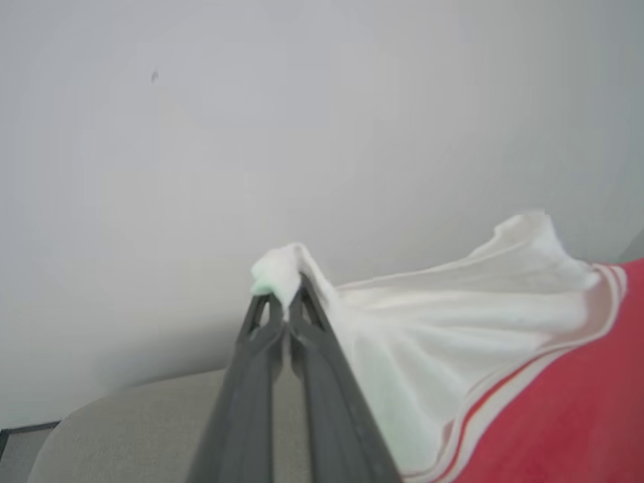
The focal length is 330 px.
[request] Distance from camera to the surface at column 172, row 331: does it exceed 60 centimeters?
[reply] no
[request] Which one is farther, camera-wise: the surface at column 193, row 277 or the surface at column 188, row 335? Answer in a sentence.
[reply] The surface at column 188, row 335 sits farther back.
[request] What's the camera's distance to the surface at column 70, row 434? Use centimetres. Round it. Tell me briefly.
[reply] Approximately 36 centimeters.
